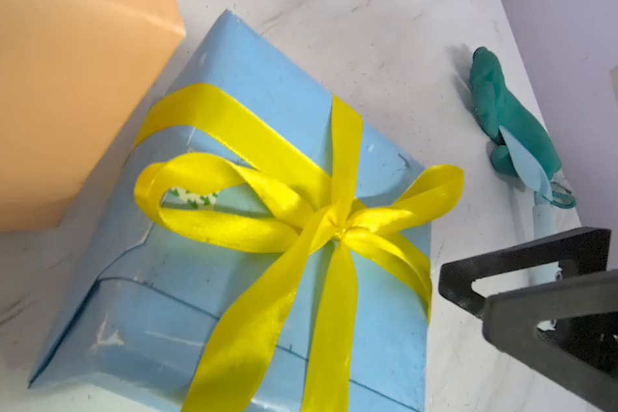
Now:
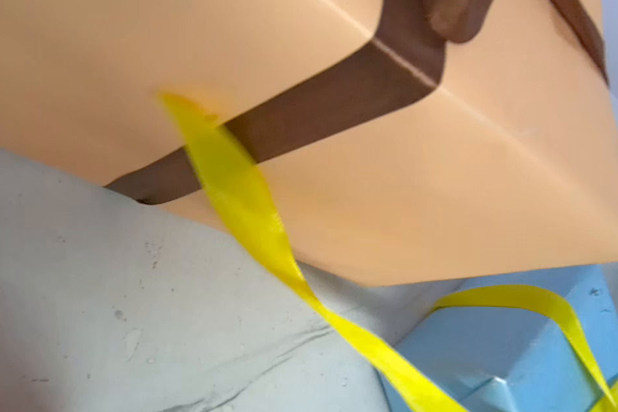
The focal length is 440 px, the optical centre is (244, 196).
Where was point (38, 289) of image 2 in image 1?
out of view
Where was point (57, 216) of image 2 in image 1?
out of view
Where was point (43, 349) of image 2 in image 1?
out of view
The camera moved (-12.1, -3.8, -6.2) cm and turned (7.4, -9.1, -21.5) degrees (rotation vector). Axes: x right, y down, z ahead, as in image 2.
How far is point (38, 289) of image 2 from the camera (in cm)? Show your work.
Match in image 1: out of view, so can't triangulate
Depth by eye: about 17.1 cm
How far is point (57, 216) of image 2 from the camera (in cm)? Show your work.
Match in image 1: out of view, so can't triangulate
Depth by eye: about 18.0 cm
